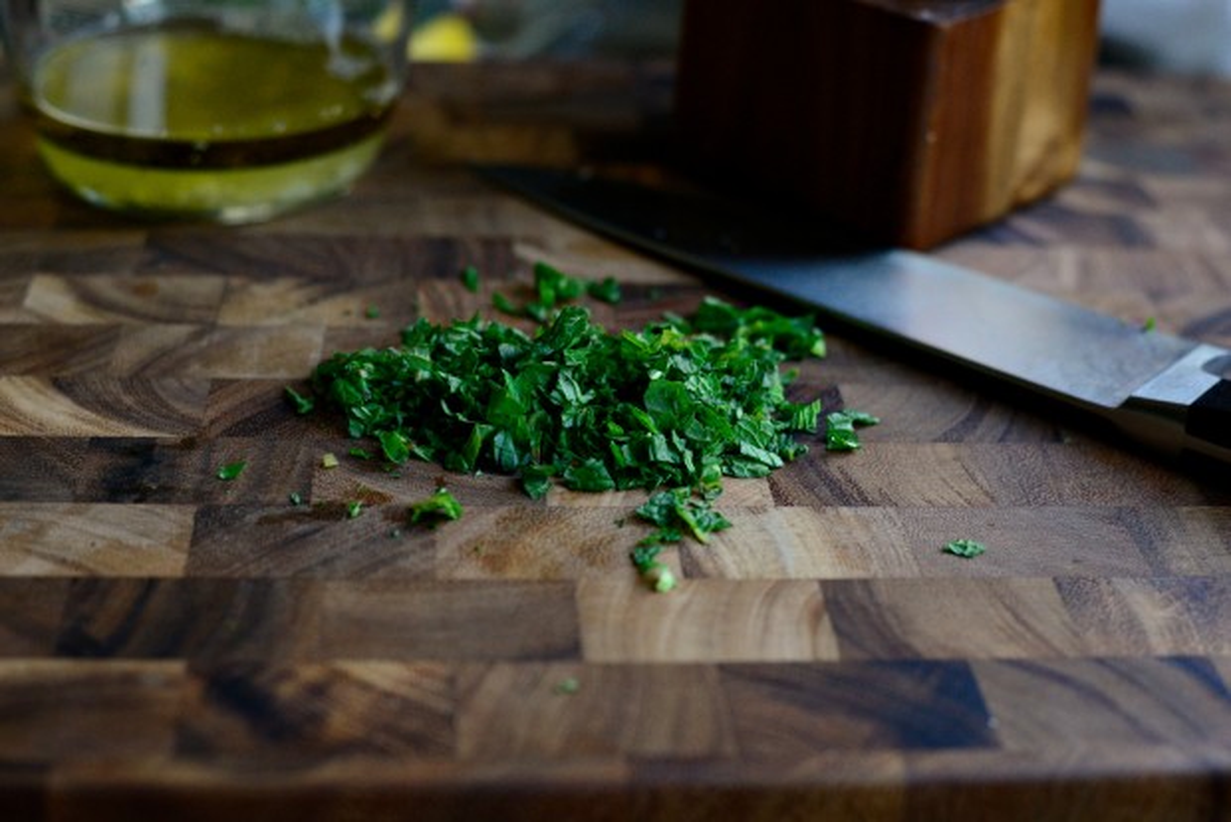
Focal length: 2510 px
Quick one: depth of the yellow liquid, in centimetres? 74 cm
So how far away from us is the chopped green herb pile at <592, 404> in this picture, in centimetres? 66 cm
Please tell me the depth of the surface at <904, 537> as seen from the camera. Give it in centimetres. 63 cm
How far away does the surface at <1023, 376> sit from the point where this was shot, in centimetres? 69 cm
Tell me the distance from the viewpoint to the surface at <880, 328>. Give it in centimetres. 71 cm
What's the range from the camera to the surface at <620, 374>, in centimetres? 66 cm
